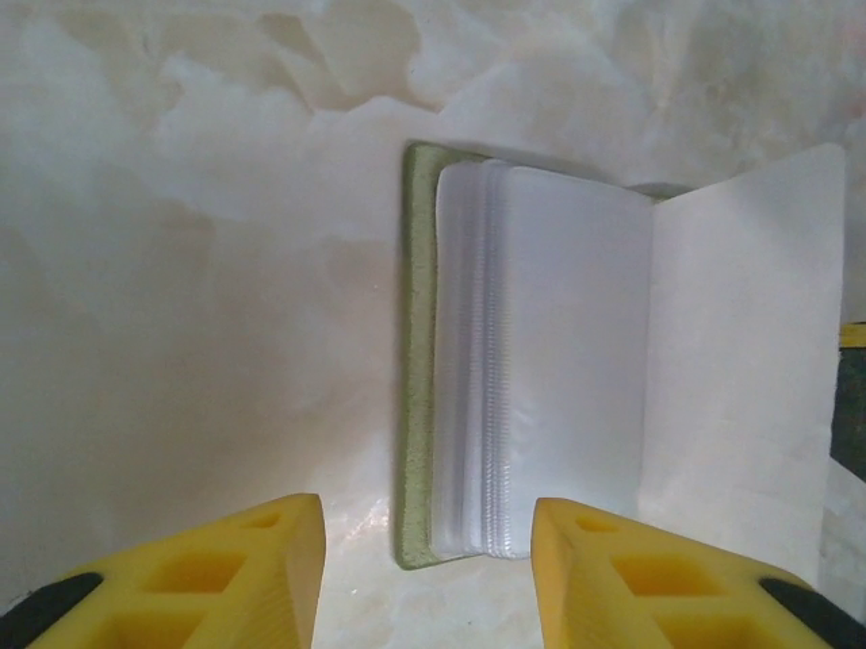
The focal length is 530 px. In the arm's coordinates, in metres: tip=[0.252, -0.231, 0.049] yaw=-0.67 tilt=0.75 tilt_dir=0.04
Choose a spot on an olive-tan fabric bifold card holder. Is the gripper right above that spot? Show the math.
Olive-tan fabric bifold card holder: pixel (555, 352)
Going straight down, the gripper lands at: (339, 477)
Gap right in the image ≈ 0.056 m
Gap up in the image ≈ 0.028 m
Image right, in the arm's axes = (cos(yaw), sin(yaw)) = (cos(-0.67), sin(-0.67)) = (0.784, -0.621)
Image up, in the arm's axes = (-sin(yaw), cos(yaw)) = (0.621, 0.784)
Move = gap right × image right + gap up × image up = 0.056 × (0.784, -0.621) + 0.028 × (0.621, 0.784) = (0.061, -0.013) m
Target = tip + move = (0.252, -0.231) + (0.061, -0.013) = (0.313, -0.244) m
Distance to move = √(0.061² + (-0.013)²) = 0.062 m
Lined up (within 0.02 m)? 0.062 ≥ 0.02, so no
